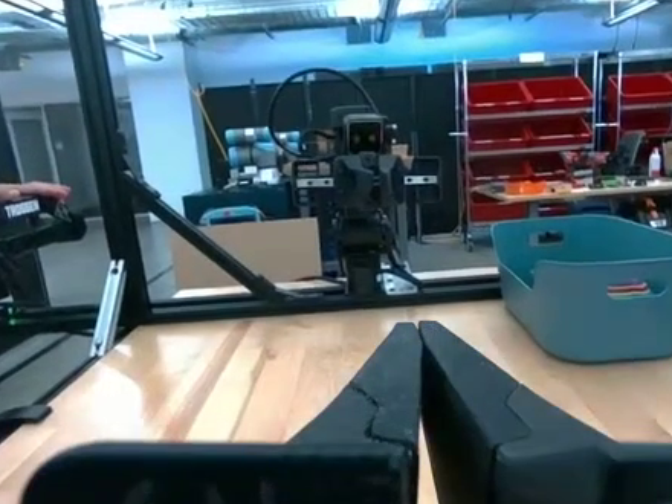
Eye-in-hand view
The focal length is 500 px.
camera proximity point (x=455, y=365) vs point (x=156, y=26) ... point (x=455, y=365)
camera range to point (x=242, y=211) ... 2.66 m
measured depth of point (x=239, y=156) ... 2.78 m
